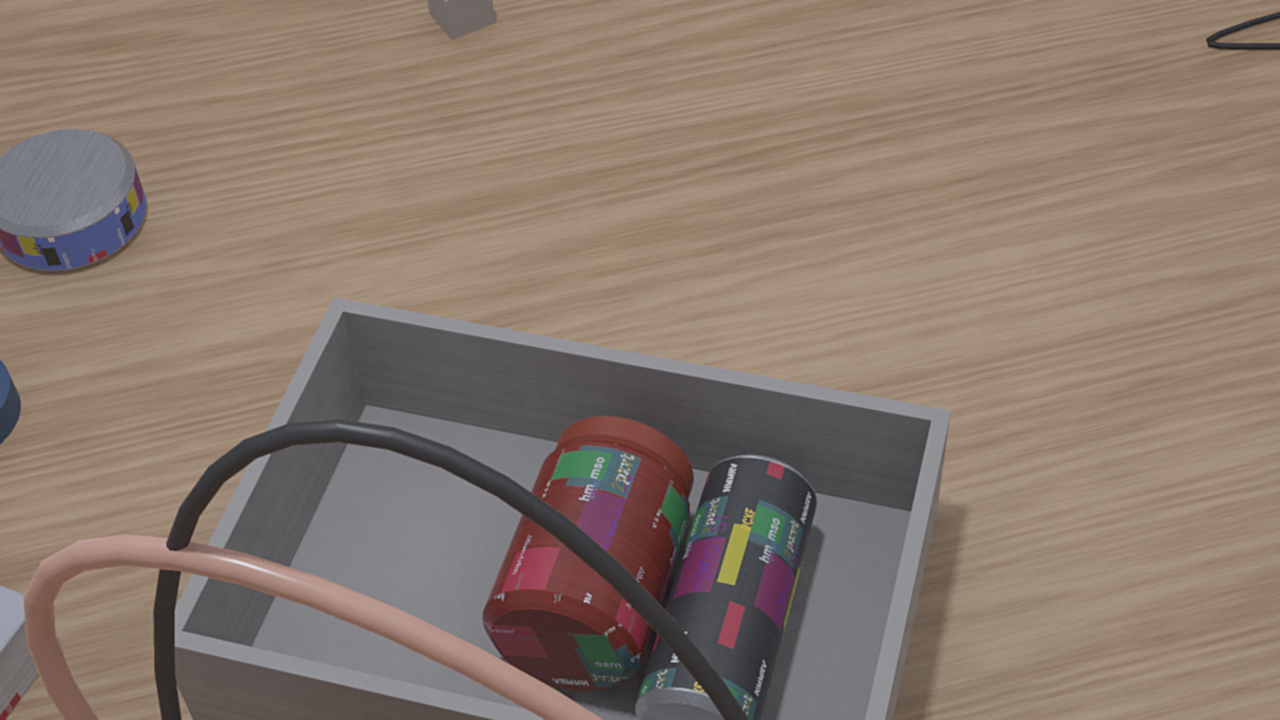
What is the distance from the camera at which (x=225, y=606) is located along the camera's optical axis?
81.1 centimetres

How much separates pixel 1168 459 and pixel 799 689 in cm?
22.6

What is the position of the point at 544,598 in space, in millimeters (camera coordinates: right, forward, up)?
(-40, 773, -100)

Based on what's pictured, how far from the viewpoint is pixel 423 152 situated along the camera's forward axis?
3.490 ft

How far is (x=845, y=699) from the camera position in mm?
818

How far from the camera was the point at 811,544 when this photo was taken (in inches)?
34.33

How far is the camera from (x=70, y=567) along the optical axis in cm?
52.4

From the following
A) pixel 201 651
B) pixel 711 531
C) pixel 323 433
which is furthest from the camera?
pixel 711 531

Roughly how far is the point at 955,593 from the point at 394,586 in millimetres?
263

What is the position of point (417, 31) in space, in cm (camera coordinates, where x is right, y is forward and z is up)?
(-13.8, 113.5, 20.3)

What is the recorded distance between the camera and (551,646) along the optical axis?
0.793 metres

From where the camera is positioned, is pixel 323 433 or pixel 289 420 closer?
pixel 323 433

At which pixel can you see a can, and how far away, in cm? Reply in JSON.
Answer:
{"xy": [68, 199], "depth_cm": 100.0}

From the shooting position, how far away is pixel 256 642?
0.850 metres

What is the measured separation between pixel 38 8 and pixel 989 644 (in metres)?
0.725

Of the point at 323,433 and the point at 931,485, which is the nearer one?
the point at 323,433

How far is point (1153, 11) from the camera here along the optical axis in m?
1.118

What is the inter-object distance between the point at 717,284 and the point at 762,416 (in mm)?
147
